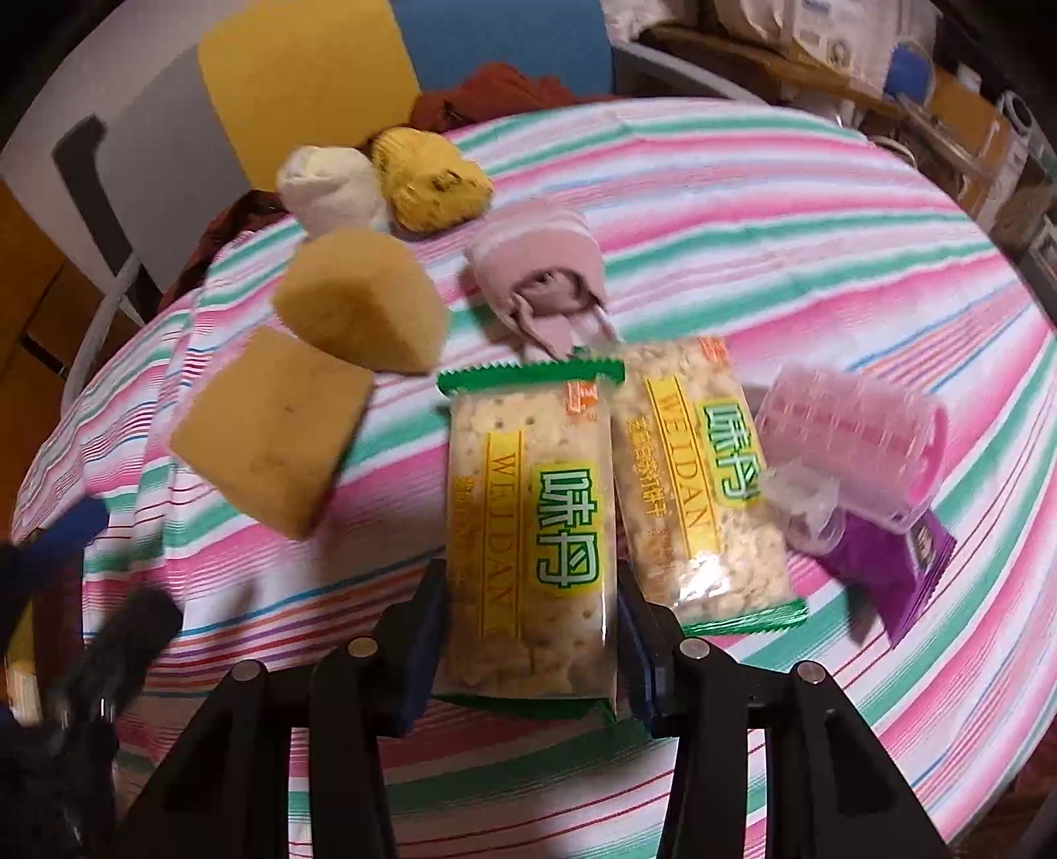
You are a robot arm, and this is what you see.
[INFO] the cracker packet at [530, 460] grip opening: 45 mm
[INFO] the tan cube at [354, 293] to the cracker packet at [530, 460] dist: 78 mm
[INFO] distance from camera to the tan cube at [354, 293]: 114 mm
